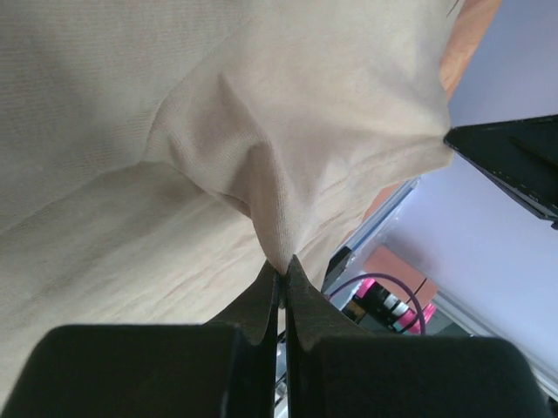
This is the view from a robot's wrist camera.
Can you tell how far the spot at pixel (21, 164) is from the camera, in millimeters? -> It's about 68 millimeters away.
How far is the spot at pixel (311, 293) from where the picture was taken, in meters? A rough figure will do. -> 0.10 meters from the camera.
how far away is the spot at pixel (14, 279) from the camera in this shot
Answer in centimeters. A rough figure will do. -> Around 9 centimeters.
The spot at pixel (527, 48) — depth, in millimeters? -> Around 343 millimeters.
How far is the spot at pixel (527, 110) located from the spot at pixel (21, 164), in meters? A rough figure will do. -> The distance is about 0.46 meters.
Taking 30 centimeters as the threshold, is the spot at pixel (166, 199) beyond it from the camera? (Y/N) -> N
